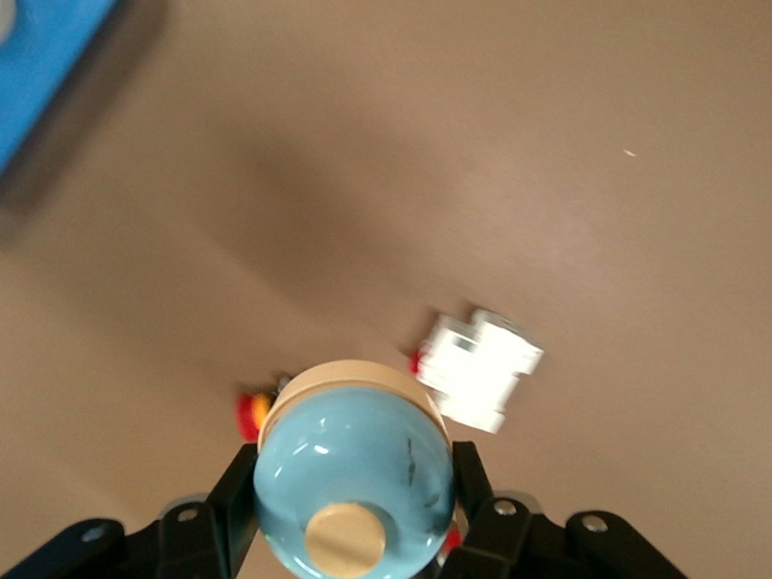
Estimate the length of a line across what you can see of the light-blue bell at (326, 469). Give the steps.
Real span: about 5.4 cm
Edges: (255, 469), (452, 469)
Apparent span = 452 - 255 = 197 px
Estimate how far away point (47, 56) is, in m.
0.29
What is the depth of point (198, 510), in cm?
11.2
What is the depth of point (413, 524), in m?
0.12
